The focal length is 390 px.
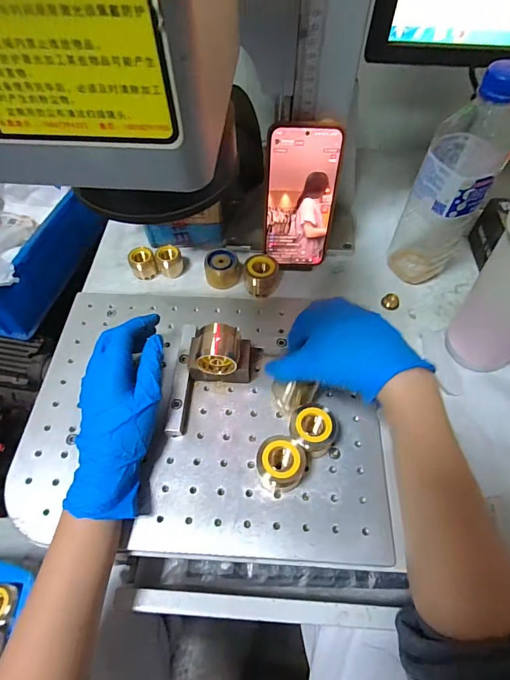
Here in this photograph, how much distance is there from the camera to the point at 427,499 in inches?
10.98

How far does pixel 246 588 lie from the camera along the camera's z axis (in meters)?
0.37

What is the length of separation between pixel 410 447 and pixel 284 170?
11.66 inches

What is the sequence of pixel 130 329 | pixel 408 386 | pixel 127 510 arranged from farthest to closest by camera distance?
pixel 130 329, pixel 127 510, pixel 408 386

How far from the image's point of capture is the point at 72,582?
0.28 metres

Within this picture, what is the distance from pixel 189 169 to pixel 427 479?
0.26 metres

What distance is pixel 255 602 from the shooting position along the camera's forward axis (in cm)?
34.3

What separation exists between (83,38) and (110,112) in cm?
1.9

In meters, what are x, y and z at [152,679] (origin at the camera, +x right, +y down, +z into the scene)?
(-0.102, 0.337, 0.391)

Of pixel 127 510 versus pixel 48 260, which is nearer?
pixel 127 510

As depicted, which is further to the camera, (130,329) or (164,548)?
(130,329)

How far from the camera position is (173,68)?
106 mm

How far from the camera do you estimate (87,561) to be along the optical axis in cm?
28.9

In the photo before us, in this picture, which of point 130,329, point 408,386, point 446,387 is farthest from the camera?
point 446,387

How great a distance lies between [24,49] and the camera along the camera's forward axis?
0.343ft

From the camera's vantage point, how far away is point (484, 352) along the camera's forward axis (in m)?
0.40

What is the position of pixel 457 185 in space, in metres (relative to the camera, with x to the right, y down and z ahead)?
(0.187, -0.143, 0.364)

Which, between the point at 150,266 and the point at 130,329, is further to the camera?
the point at 150,266

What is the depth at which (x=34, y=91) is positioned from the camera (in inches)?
4.47

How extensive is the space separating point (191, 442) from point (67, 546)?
0.418 ft

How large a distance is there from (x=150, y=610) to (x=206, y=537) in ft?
0.29

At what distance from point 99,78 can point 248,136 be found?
0.36m

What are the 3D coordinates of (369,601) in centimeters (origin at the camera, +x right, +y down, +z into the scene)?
(10.6, 24.2, 36.3)
